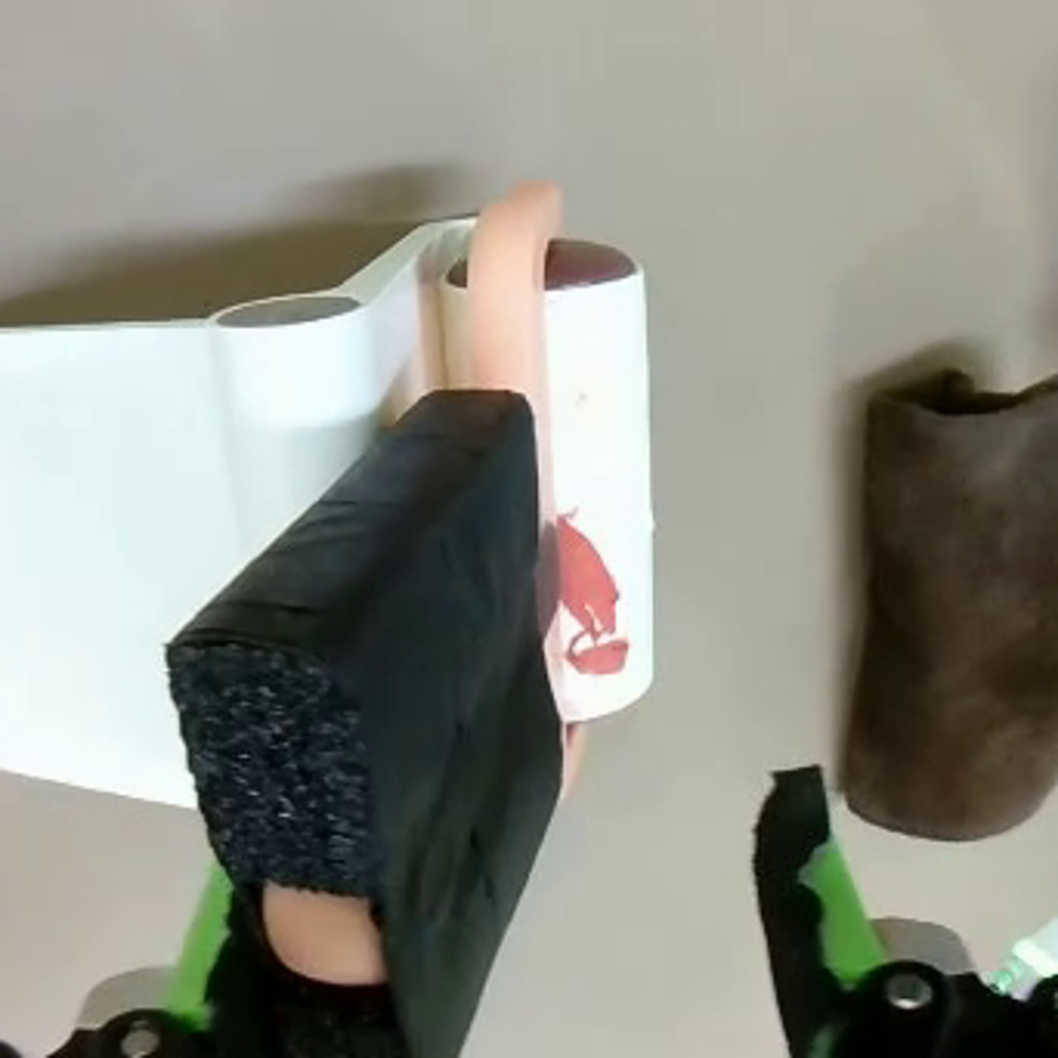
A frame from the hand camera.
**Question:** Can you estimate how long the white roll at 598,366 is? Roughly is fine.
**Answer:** 4 inches

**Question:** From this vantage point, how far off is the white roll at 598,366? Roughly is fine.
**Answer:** 9 inches

